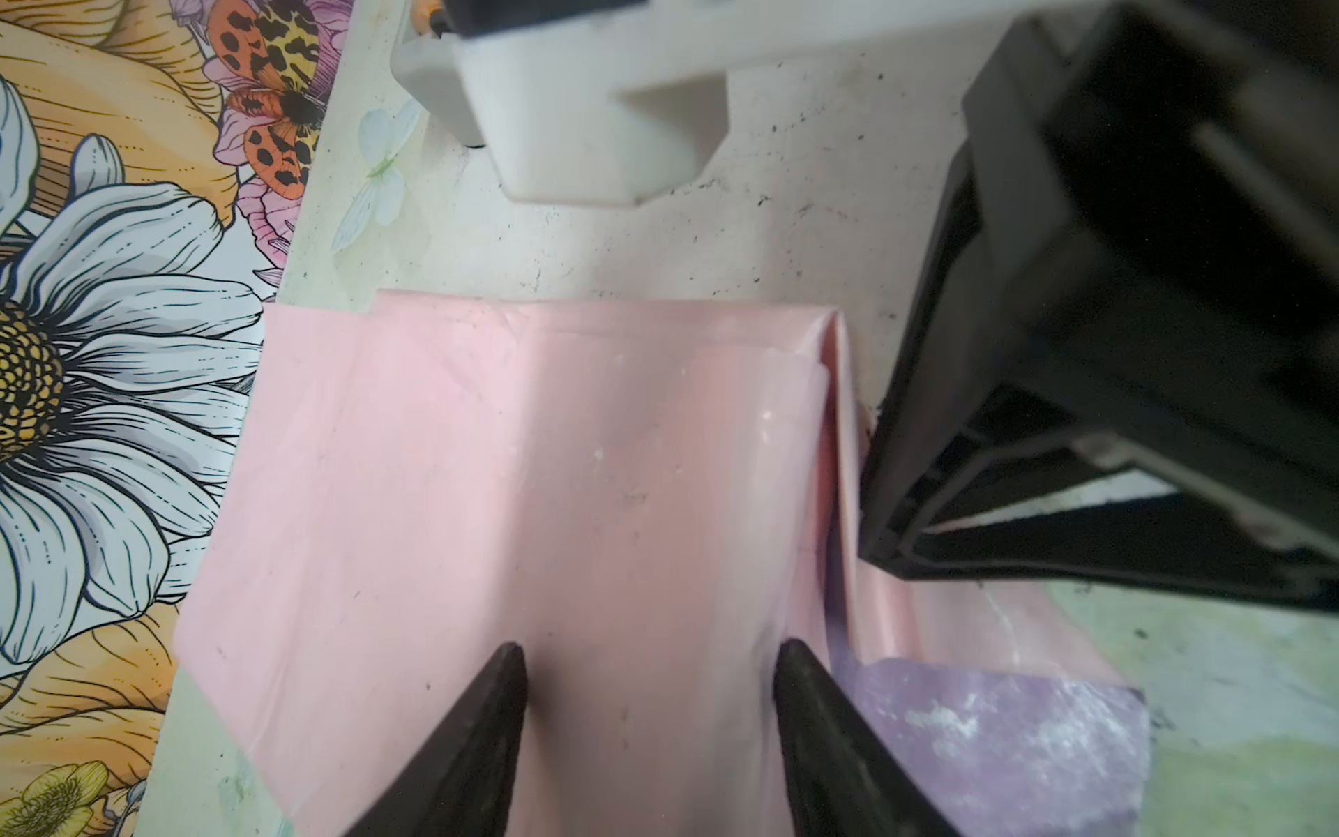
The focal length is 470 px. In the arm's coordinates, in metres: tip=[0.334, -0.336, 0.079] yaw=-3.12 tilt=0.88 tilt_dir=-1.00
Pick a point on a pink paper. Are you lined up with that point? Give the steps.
Pink paper: pixel (565, 478)
Spot straight below the gripper: (649, 674)
Offset right in the picture ≈ -0.012 m
Offset up in the picture ≈ 0.036 m
Picture right, in the arm's axes = (cos(yaw), sin(yaw)) = (cos(-3.12), sin(-3.12)) = (-1.000, -0.022)
Picture up, in the arm's axes = (-sin(yaw), cos(yaw)) = (0.022, -1.000)
Move = offset right × picture right + offset up × picture up = -0.012 × (-1.000, -0.022) + 0.036 × (0.022, -1.000) = (0.013, -0.036) m
New position = tip + move = (0.334, -0.336) + (0.013, -0.036) = (0.347, -0.372) m
Distance to move = √(0.013² + (-0.036)²) = 0.038 m
Lined up (within 0.02 m)? 0.038 ≥ 0.02, so no
